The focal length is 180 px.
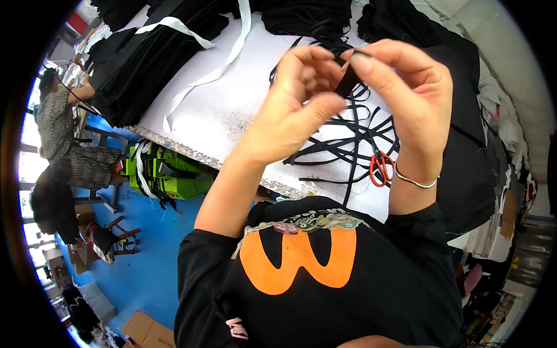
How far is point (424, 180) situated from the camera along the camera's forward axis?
163mm

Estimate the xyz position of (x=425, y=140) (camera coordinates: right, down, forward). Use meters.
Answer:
(0.103, -0.026, 0.107)

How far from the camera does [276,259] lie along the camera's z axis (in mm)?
189

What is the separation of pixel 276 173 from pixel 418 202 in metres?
0.378

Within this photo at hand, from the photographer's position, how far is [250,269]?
7.11 inches

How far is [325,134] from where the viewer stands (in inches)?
20.61

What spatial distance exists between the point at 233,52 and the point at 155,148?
0.668 m

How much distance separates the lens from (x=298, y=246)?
202 millimetres

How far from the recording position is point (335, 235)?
0.215 metres

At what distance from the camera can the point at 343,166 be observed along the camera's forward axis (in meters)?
0.526

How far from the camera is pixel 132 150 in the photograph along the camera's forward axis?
77.1cm

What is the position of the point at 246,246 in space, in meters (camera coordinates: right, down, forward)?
(-0.056, 0.090, 0.204)

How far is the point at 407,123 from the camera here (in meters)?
0.103

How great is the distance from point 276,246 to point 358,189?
1.302ft

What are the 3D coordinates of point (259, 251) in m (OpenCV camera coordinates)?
(-0.038, 0.092, 0.196)

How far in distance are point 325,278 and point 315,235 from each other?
6.6cm
